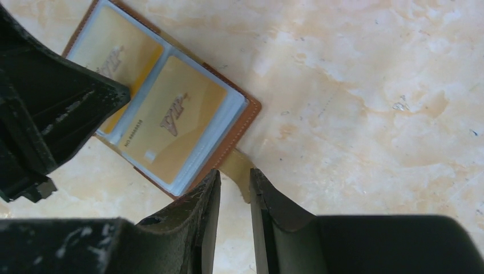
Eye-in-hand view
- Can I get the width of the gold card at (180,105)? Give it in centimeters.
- Probably around 5.3 centimeters.
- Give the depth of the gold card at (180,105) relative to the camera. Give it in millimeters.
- Maybe 188 millimeters.
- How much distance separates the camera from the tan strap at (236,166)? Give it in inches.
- 7.9 inches from the camera.
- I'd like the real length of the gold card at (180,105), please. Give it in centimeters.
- My estimate is 8.6 centimeters.
